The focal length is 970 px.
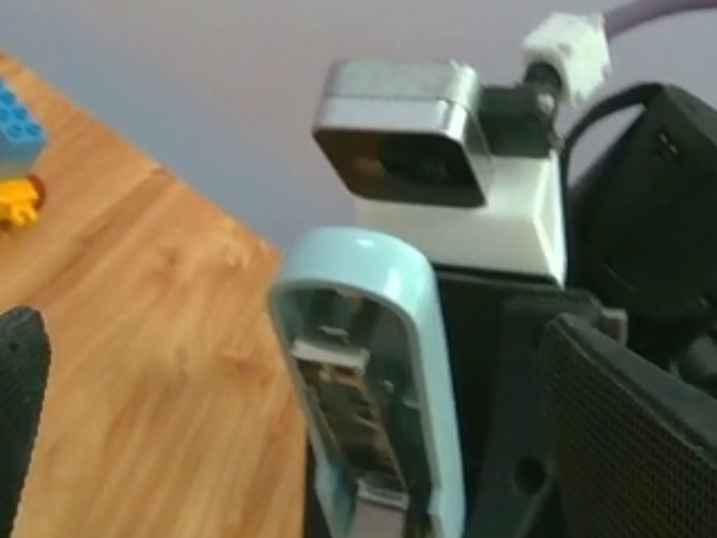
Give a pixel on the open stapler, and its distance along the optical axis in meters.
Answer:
(407, 353), 0.183 meters

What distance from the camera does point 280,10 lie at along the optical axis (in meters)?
0.783

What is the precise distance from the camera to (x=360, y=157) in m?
0.255

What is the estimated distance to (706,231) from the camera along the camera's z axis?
1.031 feet

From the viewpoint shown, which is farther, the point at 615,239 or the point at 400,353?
the point at 615,239

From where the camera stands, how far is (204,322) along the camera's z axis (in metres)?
0.701

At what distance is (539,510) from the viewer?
242mm

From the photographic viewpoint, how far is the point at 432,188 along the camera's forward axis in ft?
0.854

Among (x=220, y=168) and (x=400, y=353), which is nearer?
(x=400, y=353)

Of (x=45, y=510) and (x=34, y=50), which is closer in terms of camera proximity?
(x=45, y=510)

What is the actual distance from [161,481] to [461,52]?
0.409 m

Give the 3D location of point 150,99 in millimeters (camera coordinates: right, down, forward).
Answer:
(-185, -151, 841)

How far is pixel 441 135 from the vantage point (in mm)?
236

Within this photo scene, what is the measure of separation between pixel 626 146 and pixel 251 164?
0.561 metres

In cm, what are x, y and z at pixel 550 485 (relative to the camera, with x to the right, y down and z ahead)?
(4.6, 5.2, 24.0)

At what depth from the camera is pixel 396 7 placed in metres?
0.766

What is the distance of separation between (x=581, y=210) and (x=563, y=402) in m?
0.199

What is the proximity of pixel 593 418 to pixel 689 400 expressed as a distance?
0.057 feet
